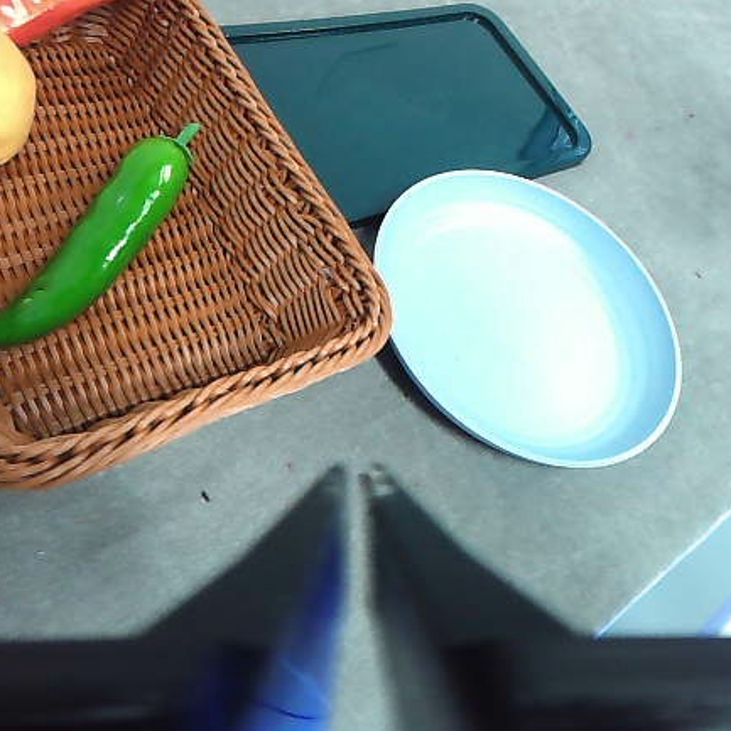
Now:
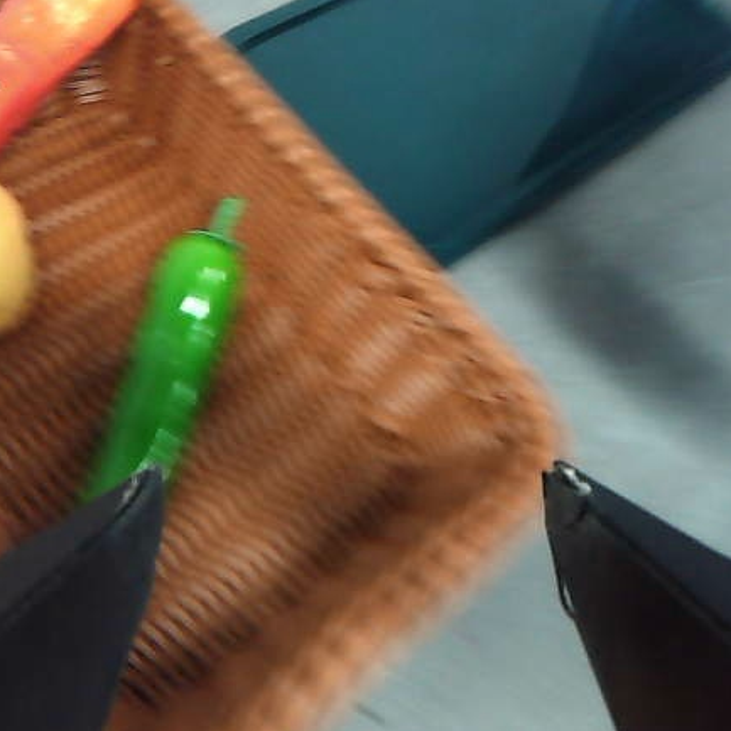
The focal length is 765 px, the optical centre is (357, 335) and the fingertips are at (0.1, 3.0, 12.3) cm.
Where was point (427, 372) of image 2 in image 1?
[305, 267]
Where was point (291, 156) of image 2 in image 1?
[242, 103]
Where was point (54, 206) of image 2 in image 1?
[50, 101]
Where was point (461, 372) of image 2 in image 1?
[330, 268]
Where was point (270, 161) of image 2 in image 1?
[226, 105]
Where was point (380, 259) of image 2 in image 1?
[291, 183]
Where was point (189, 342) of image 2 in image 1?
[139, 205]
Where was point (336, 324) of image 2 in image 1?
[245, 229]
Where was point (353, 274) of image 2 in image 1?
[268, 193]
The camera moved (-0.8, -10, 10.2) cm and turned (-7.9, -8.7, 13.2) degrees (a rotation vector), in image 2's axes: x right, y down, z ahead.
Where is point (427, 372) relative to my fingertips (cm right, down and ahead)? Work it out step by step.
Match in image 1: (305, 267)
Lens distortion: small
Corrected for the turn = (305, 267) rotated by (7.9, 8.7, -13.2) degrees = (394, 160)
Parallax in y = 160 − 372 = -212 px
Pixels from centre = 160 − 335 = -175 px
Depth = (focal length × move down − pixels from centre × move ahead) / parallax = (765 × (-10) − (-175) × 10.2) / (-212) = (-7650 − (-1785)) / (-212) = -5865 / (-212) = 27.7 cm
Right of the camera = (x − centre x) × depth / focal length = (427 − 357) × 27.7 / 765 = 2.5 cm
Down from the camera = (y − centre y) × depth / focal length = (372 − 335) × 27.7 / 765 = 1.3 cm
From the fingertips = (right, down, depth) − fingertips = (2.5, 1.3, 27.7) − (0.1, 3.0, 12.3) = (2.4, -1.7, 15.4) cm
Would closing now pinch that exact spot? no
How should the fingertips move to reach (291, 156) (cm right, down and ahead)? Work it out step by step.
Match in image 1: (242, 103)
Lens distortion: small
Corrected for the turn = (242, 103) rotated by (7.9, 8.7, -13.2) degrees = (292, 9)
Parallax in y = 9 − 156 = -147 px
Pixels from centre = 9 − 335 = -326 px
Depth = (focal length × move down − pixels from centre × move ahead) / parallax = (765 × (-10) − (-326) × 10.2) / (-147) = (-7650 − (-3325.2)) / (-147) = -4324.8 / (-147) = 29.4 cm
Right of the camera = (x − centre x) × depth / focal length = (291 − 357) × 29.4 / 765 = -2.5 cm
Down from the camera = (y − centre y) × depth / focal length = (156 − 335) × 29.4 / 765 = -6.9 cm
From the fingertips = (right, down, depth) − fingertips = (-2.5, -6.9, 29.4) − (0.1, 3.0, 12.3) = (-2.6, -9.9, 17.1) cm
Would closing now pinch that exact spot? no
